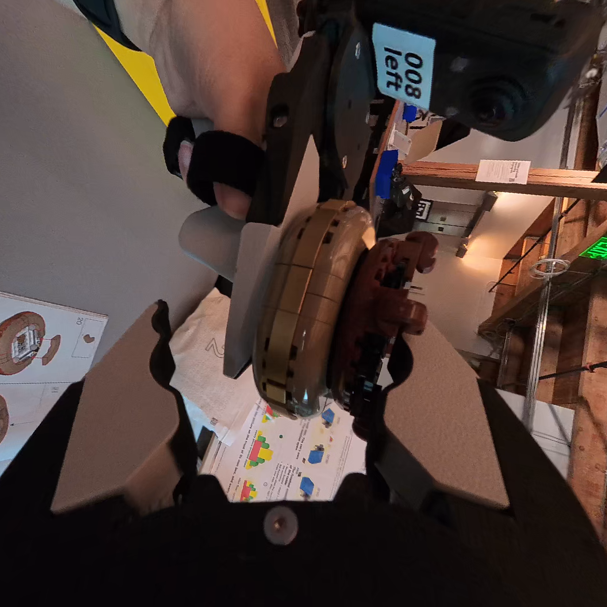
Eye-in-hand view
Q1. From the camera, how far is the grey table located at 30,160? Tell me briefly.
A1. It's 29.5 centimetres away.

Q2. Find the depth of the open instruction booklet located at 11,349. Tell me briefly.
A2. Roughly 30.5 centimetres.

Q3. Distance of the model located at 314,311 relative to the open instruction booklet located at 11,349? Tell me briefly.
A3. That's roughly 39.3 centimetres.

Q4. The model located at 314,311 — depth? Tell me briefly.
A4. 9.8 centimetres from the camera.

Q5. Estimate depth: the spot at 483,409. Tell me briefly.
A5. Maybe 7.7 centimetres.

Q6. Which is closer to the camera if you compare the spot at 357,265 and the spot at 369,195? Tell me briefly.
A6. I'd say the spot at 357,265.

Q7. Which is closer: the spot at 153,475, the spot at 97,30? Tell me briefly.
A7. The spot at 153,475, by the look of it.

